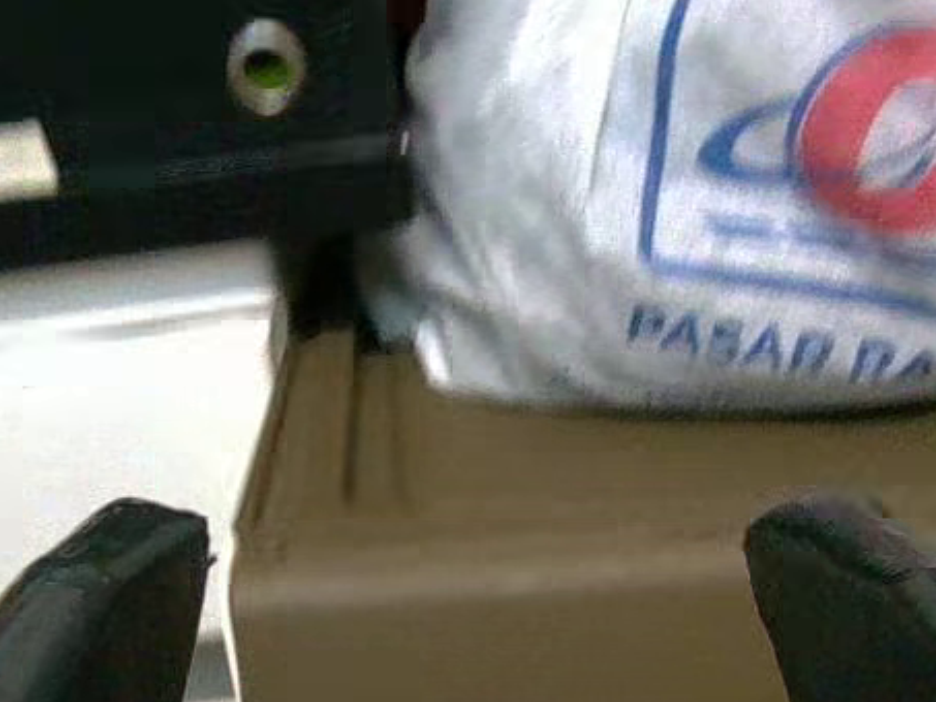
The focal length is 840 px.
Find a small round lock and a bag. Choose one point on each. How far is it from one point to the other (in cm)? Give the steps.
Small round lock: pixel (265, 62), depth ~ 29.0 cm
Bag: pixel (701, 197), depth ~ 29.1 cm
Gap in the image plane ~ 15.9 cm
Depth gap = 29.1 - 29.0 = 0.1 cm
Straight-line distance = sqrt(gap in the image plane**2 + depth gap**2) = sqrt(15.9**2 + 0.1**2) = 15.9 cm
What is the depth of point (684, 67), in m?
0.282
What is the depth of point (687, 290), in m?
0.299
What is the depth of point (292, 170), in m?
0.310
